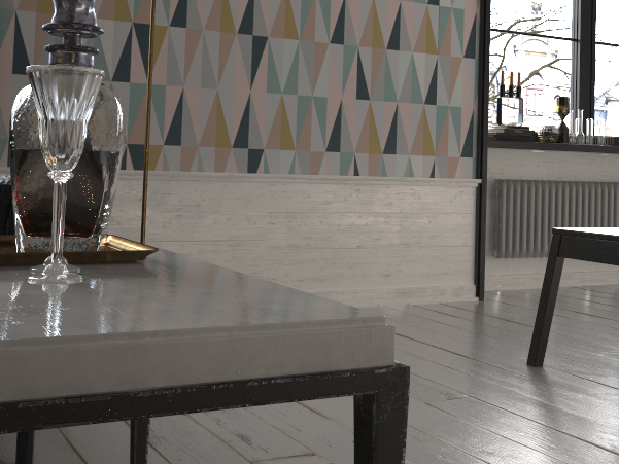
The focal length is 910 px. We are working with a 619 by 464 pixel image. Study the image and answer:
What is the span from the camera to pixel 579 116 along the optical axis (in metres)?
4.85

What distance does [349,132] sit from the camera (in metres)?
4.14

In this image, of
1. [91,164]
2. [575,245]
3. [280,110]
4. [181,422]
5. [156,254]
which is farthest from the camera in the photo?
[280,110]

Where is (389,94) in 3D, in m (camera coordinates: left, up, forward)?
(-0.38, 0.64, 4.22)

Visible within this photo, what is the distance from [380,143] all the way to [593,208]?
1.56 m

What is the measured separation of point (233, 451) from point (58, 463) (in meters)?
0.37

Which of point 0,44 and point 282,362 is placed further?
point 0,44

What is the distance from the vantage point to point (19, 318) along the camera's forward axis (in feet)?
2.49

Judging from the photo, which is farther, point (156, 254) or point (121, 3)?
point (121, 3)

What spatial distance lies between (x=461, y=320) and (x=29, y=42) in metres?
2.09

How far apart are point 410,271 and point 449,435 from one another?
2110 millimetres

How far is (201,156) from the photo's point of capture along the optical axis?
3.83 metres

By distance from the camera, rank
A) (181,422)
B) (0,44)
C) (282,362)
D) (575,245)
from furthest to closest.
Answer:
(0,44), (575,245), (181,422), (282,362)

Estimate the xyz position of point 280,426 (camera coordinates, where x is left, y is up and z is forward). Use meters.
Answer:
(0.07, -0.47, 2.32)

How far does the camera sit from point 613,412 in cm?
250

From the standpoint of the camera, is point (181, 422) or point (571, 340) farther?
point (571, 340)

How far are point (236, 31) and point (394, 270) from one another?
134 cm

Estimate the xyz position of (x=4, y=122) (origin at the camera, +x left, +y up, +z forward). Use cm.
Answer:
(115, 41, 347)

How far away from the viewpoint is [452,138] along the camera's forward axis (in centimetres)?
440

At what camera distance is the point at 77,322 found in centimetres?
75

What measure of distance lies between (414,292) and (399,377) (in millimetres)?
3568

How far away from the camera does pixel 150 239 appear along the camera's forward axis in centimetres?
376

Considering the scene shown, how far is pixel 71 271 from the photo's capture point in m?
1.07
